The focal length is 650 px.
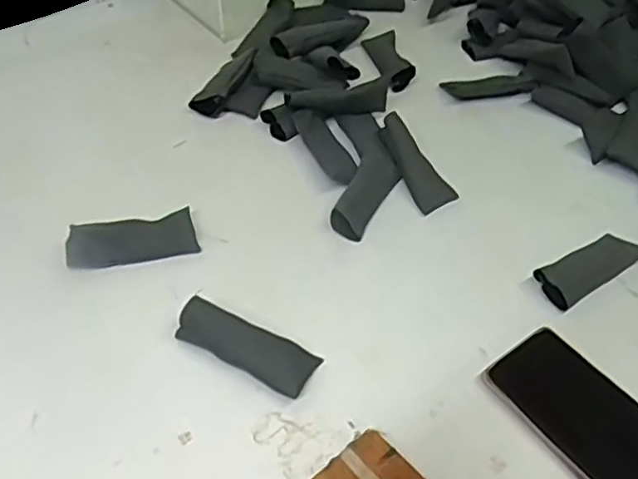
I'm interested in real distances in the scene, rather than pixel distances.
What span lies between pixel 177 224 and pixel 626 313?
0.382 meters

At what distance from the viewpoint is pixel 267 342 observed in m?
0.479

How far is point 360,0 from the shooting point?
85.6 cm

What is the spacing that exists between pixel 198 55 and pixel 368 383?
0.471m

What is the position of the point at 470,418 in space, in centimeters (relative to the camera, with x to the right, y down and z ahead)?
(10.6, 12.6, 45.3)

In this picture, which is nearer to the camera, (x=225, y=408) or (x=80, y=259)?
(x=225, y=408)

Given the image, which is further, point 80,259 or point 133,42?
point 133,42

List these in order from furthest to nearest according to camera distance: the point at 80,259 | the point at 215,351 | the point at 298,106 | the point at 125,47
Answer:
the point at 125,47, the point at 298,106, the point at 80,259, the point at 215,351

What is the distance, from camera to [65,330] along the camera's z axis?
500 mm

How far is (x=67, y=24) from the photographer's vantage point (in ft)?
2.655

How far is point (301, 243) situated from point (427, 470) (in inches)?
8.71

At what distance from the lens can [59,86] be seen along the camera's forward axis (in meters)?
0.709

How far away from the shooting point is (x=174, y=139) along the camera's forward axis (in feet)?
2.152

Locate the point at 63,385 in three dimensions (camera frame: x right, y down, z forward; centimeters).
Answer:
(-18.0, 10.3, 46.9)

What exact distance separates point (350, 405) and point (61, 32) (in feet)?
1.967

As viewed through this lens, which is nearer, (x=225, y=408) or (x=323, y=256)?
(x=225, y=408)

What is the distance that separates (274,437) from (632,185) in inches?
16.85

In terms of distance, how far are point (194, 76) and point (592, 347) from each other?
19.72 inches

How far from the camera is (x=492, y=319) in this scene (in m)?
0.518

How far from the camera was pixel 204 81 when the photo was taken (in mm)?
724

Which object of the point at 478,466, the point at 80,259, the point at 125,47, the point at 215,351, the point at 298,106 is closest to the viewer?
the point at 478,466

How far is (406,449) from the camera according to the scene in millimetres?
439

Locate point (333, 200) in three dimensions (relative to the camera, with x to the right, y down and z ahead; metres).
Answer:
(0.013, -0.035, 0.593)
